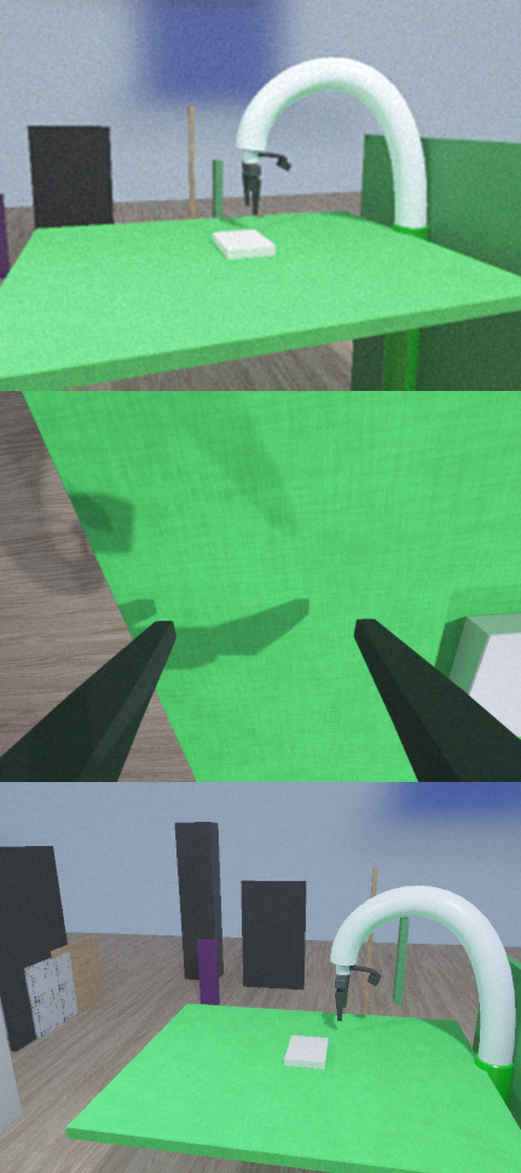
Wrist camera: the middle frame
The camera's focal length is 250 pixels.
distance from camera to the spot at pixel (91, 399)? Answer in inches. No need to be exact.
5

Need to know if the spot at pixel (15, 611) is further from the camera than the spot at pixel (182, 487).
Yes

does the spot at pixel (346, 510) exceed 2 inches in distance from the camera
Yes

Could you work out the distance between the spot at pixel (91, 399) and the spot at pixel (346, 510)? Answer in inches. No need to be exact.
6

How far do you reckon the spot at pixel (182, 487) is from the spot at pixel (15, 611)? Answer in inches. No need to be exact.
53

